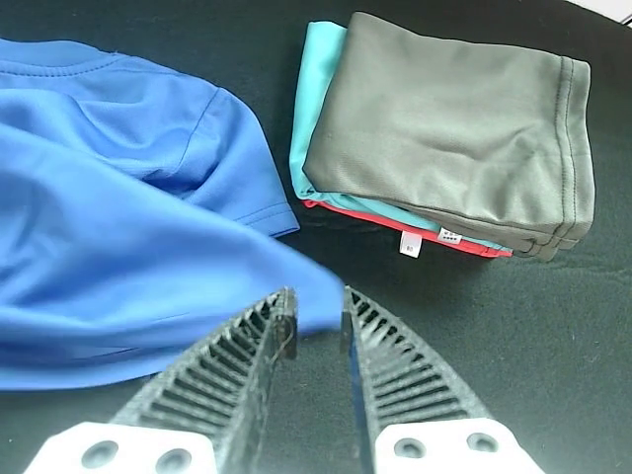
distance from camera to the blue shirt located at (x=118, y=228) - 22.9 centimetres
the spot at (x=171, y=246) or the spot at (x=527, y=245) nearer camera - the spot at (x=171, y=246)
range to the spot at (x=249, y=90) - 31.8 centimetres
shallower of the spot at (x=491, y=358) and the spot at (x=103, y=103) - the spot at (x=103, y=103)
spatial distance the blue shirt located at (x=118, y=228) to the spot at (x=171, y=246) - 2.7 centimetres
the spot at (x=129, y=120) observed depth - 27.3 centimetres
